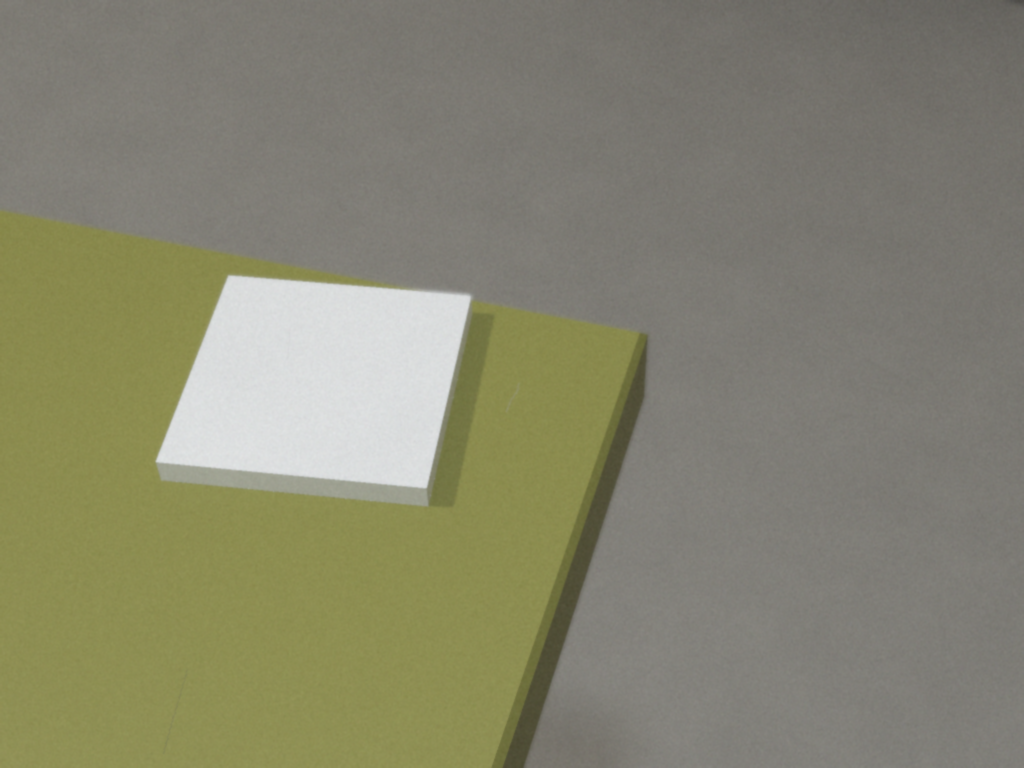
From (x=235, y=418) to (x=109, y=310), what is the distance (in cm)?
6.5

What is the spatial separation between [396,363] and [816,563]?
799mm

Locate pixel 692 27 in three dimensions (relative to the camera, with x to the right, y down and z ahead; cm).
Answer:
(19.0, -37.5, 163.5)

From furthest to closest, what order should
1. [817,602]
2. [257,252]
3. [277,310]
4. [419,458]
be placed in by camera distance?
[257,252] → [817,602] → [277,310] → [419,458]

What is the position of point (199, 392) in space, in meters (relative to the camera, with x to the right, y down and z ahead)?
(-0.082, 0.002, 0.407)

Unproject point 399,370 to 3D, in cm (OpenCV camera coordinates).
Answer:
(-3.0, -0.4, 41.1)

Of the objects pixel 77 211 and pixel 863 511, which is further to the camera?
pixel 77 211

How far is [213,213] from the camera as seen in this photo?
144.7 centimetres

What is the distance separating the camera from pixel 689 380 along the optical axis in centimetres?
128.7

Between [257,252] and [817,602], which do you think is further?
[257,252]

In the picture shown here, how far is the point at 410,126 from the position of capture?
1.530m

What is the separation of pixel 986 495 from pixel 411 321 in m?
0.873

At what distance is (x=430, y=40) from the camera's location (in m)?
1.629

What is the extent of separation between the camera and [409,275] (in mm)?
1382

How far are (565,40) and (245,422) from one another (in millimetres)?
1284

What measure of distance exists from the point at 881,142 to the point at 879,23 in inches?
7.95

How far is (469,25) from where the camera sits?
1647mm

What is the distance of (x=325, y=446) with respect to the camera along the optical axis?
394 millimetres

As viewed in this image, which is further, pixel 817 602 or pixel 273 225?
pixel 273 225

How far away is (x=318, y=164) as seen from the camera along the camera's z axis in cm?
149.3

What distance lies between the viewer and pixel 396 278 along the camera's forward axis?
138.0 cm

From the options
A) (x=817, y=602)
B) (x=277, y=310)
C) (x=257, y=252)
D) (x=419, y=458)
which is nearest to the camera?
(x=419, y=458)

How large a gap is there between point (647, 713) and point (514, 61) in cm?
77.4
